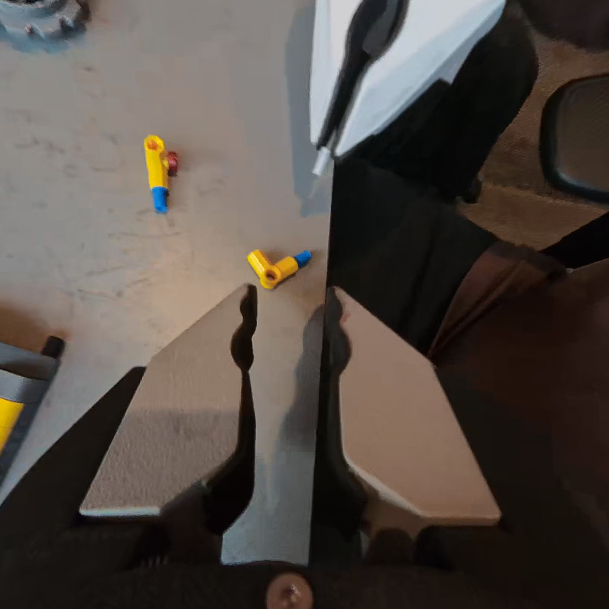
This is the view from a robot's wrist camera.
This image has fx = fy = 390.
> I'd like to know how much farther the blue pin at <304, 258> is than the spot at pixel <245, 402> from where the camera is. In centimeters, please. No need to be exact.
8
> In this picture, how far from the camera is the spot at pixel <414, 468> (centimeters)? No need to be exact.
7
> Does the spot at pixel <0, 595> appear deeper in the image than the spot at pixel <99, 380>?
nope
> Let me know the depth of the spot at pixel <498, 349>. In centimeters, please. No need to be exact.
22
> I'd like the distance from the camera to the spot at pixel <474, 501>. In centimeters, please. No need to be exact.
6
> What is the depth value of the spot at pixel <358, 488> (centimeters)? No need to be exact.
7
